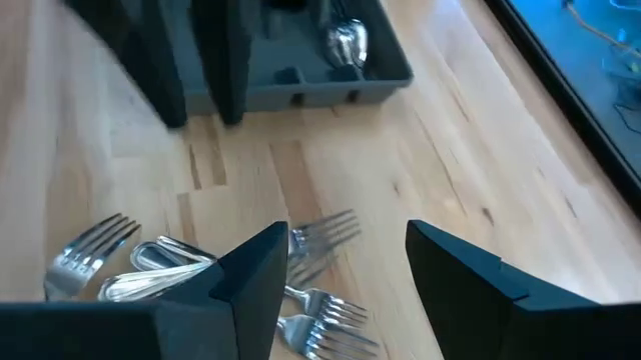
Prompt: True or false: from the camera, it is false that the silver fork near (76,264) is left of the utensil near (324,306)?
Response: False.

Prompt: If the utensil near (324,306) started tipping sideways toward the silver fork near (76,264), which side of the utensil near (324,306), left or right as the camera sees it, would need a brace?
Response: Left.

